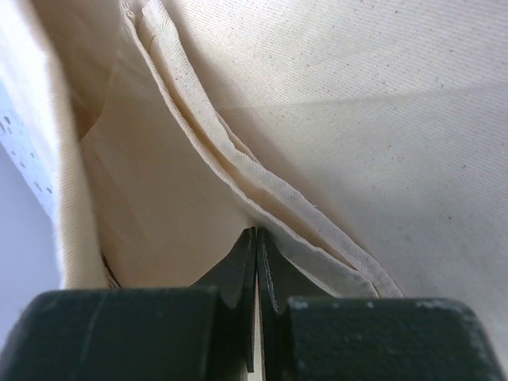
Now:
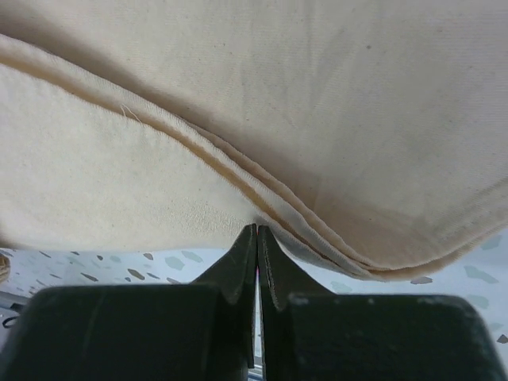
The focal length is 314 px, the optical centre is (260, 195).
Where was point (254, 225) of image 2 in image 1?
moved
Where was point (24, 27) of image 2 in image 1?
out of view
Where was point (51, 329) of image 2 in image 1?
on the gripper
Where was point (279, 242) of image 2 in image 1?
moved
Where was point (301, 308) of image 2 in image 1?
on the gripper
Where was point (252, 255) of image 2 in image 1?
on the gripper
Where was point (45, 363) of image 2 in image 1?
on the gripper
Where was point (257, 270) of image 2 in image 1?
on the gripper
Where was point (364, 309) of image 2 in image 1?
on the gripper
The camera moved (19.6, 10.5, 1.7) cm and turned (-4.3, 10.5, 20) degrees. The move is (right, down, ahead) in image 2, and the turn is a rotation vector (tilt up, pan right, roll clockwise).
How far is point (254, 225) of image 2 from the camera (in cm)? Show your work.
Match in image 1: it moved, so can't triangulate
Estimated depth ≈ 14.2 cm
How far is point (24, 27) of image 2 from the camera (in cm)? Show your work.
Match in image 1: out of view, so can't triangulate
Estimated depth ≈ 10.7 cm
